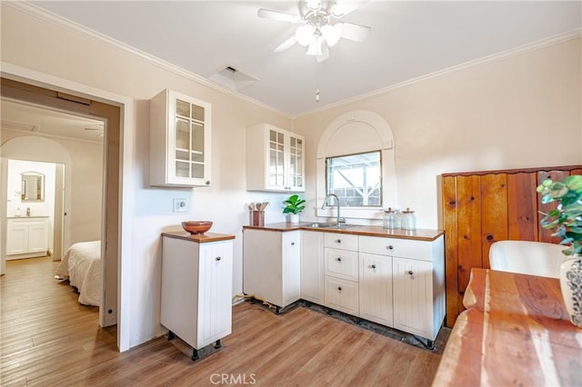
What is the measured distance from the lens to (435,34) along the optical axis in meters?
1.90

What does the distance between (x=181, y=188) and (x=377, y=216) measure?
2136 millimetres

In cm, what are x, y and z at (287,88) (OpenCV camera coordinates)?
(-4, -122, 279)

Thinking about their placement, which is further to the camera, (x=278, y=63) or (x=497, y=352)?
(x=278, y=63)

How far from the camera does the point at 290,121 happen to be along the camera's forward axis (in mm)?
3691

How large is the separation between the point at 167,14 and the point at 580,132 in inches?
124

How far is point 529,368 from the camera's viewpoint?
601mm

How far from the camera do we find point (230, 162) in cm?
282

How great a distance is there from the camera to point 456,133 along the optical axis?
2.33 metres

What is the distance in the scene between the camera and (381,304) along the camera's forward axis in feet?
7.06

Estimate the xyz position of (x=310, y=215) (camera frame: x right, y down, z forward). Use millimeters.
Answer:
(278, 317, 3430)

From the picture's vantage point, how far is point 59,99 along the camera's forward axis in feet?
6.98

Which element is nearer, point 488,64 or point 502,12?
point 502,12

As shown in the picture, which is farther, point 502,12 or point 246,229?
point 246,229

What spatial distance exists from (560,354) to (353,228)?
6.38 feet

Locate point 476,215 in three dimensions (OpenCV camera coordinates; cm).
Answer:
(165, 20, 215)

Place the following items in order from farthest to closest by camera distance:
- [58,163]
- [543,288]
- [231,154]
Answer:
[58,163]
[231,154]
[543,288]

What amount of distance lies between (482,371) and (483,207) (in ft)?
6.52

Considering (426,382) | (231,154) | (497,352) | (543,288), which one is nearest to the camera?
(497,352)

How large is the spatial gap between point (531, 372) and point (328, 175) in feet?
9.13

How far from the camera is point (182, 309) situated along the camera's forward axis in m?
1.91

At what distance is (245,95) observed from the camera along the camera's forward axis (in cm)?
296

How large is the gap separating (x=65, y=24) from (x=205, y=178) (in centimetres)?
143
